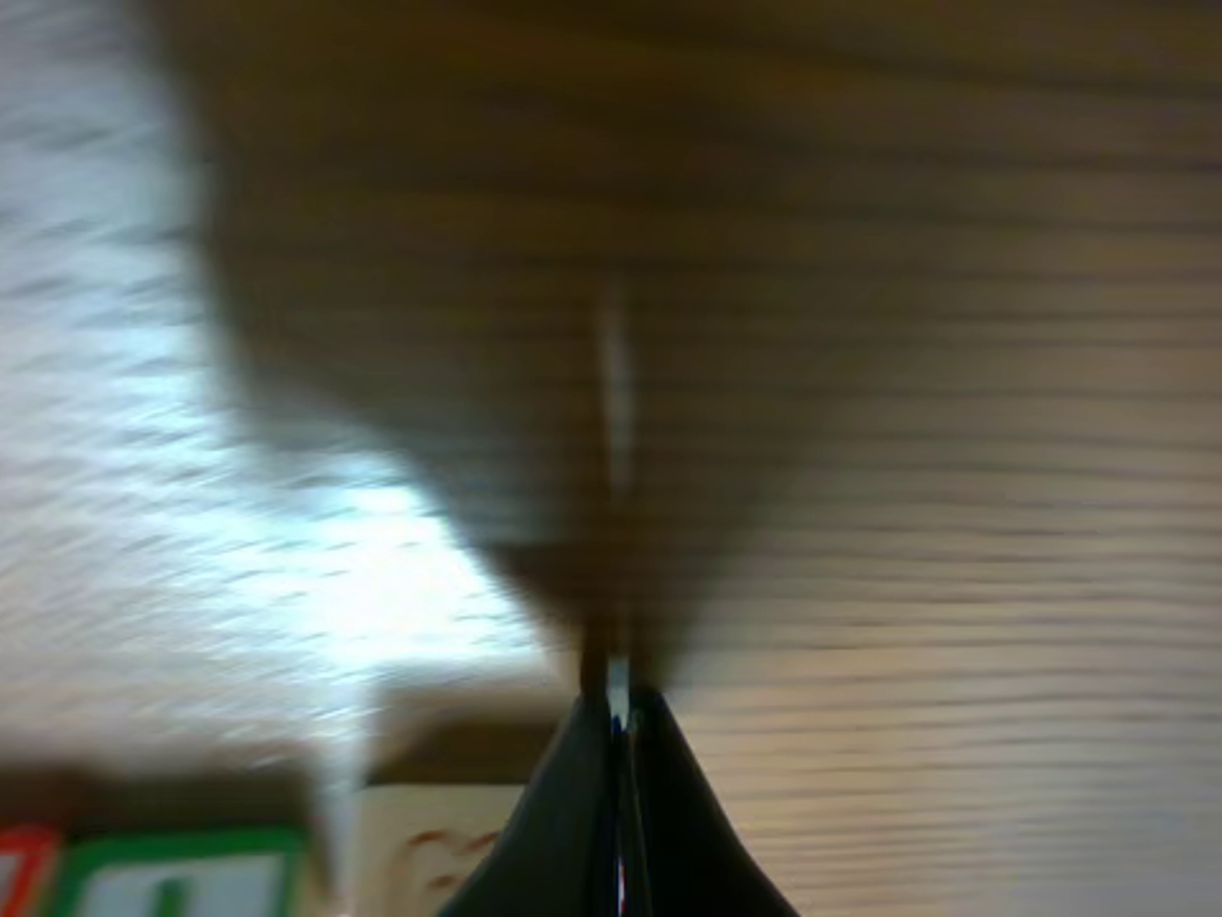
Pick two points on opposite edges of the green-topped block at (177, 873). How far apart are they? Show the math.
True size ≈ 2.9 cm
Endpoints: (62, 873), (309, 873)
Apparent size = 309 - 62 = 247 px
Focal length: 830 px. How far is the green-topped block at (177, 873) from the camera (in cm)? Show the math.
Depth = focal length * true size / apparent size = 830 * 2.9 / 247 = 9.7 cm
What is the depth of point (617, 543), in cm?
8.2
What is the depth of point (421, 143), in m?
0.057
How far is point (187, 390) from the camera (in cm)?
6.6
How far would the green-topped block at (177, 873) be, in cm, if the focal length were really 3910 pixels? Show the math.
Depth = focal length * true size / apparent size = 3910 * 2.9 / 247 = 45.9 cm
